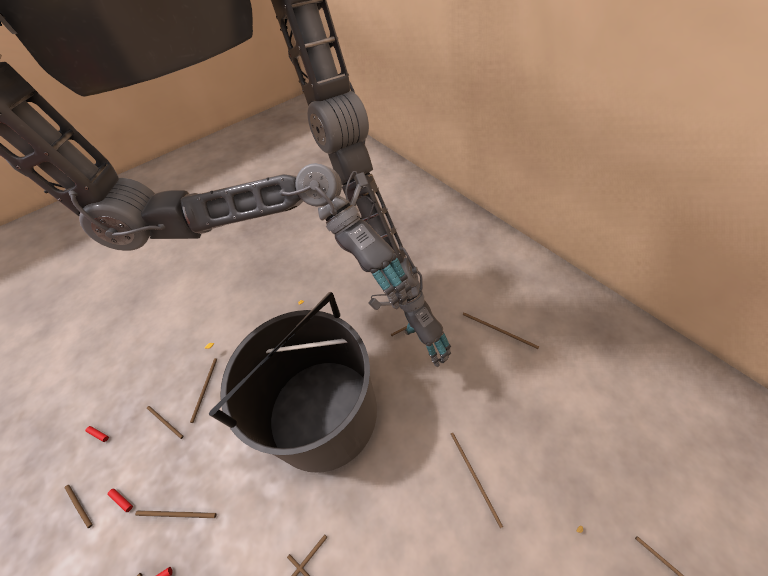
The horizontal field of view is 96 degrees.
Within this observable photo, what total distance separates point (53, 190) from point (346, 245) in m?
0.455

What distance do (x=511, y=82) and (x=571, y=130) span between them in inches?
9.21

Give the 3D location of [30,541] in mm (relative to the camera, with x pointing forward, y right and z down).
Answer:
(872, -883, 633)

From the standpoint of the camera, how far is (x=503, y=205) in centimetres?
135.7

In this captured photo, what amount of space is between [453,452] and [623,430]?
458 mm

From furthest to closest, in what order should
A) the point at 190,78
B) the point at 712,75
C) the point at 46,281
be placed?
the point at 190,78 > the point at 46,281 > the point at 712,75

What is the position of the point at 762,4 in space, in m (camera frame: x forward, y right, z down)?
(0.610, 0.661, -0.495)

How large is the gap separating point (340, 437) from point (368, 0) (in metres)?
1.503

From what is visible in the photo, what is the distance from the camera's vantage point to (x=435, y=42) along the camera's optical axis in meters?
1.180

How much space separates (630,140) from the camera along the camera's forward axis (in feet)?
2.915

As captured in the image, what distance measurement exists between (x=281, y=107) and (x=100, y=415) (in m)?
1.769

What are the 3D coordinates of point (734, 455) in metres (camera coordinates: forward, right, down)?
(0.883, 0.886, 0.423)

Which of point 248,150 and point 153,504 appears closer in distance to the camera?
point 153,504

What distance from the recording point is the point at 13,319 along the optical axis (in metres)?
1.275

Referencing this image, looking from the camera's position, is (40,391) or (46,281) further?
(46,281)

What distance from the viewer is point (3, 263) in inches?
56.92

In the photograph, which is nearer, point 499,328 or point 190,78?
point 499,328

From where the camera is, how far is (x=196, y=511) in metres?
0.887

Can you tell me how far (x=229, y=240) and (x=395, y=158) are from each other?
853 mm

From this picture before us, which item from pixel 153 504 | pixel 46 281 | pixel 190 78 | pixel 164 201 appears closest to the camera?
pixel 164 201

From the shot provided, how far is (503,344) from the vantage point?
1.096m

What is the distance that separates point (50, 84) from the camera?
141.8 centimetres

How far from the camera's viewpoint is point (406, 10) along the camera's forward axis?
1.198 m
